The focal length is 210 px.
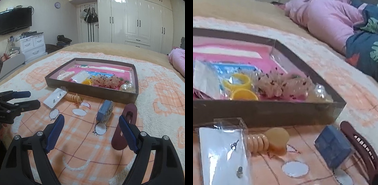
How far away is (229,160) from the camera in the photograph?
0.148m

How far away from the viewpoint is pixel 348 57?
32.31 inches

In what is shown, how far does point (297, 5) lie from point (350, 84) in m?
0.883

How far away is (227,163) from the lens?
146 mm

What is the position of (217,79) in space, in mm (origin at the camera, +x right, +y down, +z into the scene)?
(-88, -19, 264)

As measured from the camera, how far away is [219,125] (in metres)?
0.171

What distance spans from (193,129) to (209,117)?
2.1 centimetres

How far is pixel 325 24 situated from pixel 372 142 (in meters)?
0.744

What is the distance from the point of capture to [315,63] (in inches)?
20.97

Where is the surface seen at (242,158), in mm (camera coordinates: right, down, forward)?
(-33, 52, 155)

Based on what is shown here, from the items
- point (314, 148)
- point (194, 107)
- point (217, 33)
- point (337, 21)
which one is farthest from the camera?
point (337, 21)

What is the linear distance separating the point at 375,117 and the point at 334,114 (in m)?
0.169

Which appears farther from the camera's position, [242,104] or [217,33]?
[217,33]

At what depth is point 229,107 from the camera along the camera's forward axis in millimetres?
190

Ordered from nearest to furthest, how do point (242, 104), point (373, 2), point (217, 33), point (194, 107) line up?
point (194, 107)
point (242, 104)
point (217, 33)
point (373, 2)

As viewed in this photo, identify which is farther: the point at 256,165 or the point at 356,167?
the point at 356,167

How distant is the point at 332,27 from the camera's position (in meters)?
0.919

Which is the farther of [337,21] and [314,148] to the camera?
[337,21]

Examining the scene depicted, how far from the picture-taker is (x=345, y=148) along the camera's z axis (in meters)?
0.217

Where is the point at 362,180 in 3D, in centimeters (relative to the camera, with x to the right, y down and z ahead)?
(10.0, 9.7, 22.8)

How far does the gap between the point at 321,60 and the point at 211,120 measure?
1.473ft

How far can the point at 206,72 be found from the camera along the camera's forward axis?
0.816 feet

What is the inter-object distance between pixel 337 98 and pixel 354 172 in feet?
0.399
